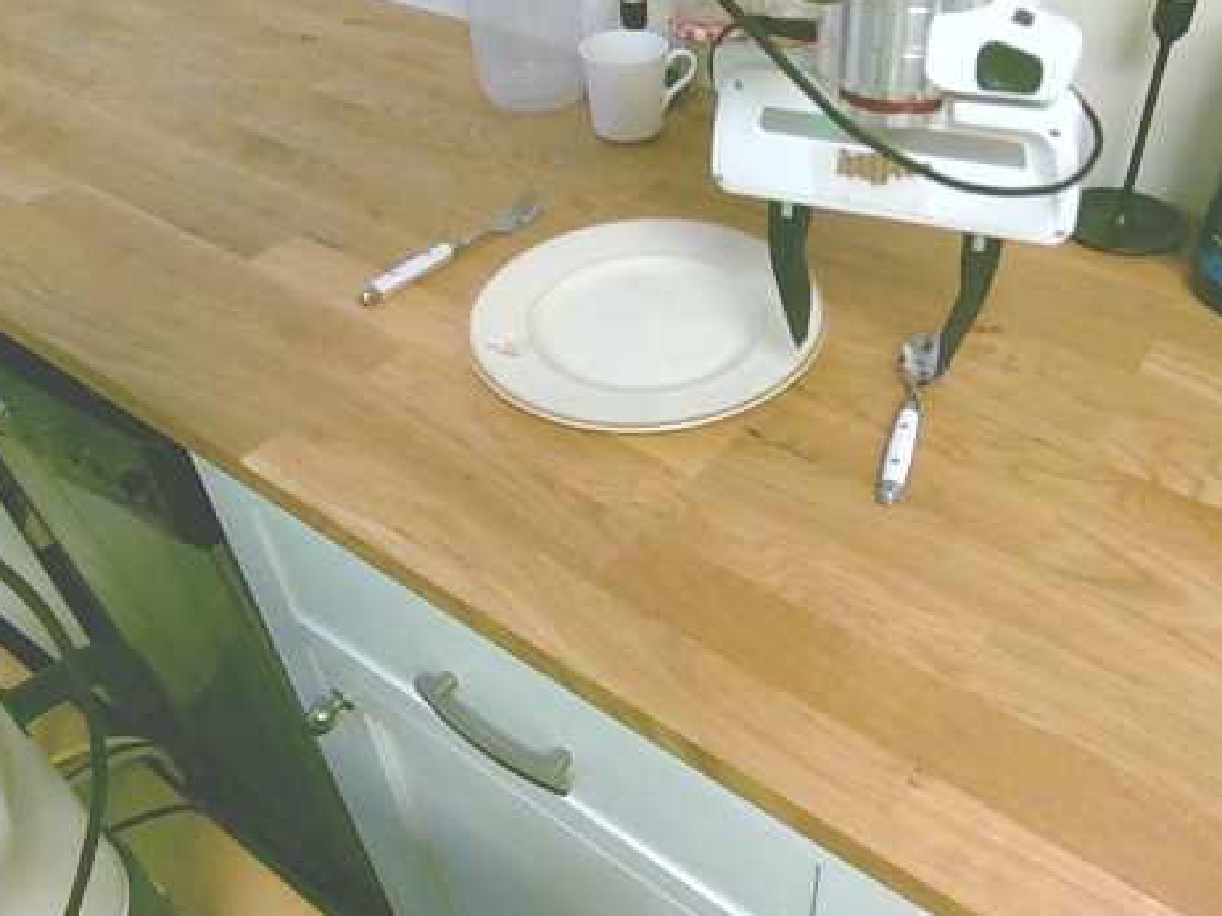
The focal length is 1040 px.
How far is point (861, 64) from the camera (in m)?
0.49
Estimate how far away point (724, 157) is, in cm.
57.7
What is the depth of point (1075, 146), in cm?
49.5
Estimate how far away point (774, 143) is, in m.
0.56
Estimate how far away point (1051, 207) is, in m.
0.52
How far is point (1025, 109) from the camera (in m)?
0.49
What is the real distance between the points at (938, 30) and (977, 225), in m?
0.11
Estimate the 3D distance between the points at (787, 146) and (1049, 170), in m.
0.14
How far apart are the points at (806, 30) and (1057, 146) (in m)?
0.14
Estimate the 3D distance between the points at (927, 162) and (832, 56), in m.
0.07
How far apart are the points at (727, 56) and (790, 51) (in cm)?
3.6
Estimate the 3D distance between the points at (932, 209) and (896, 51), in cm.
9.4
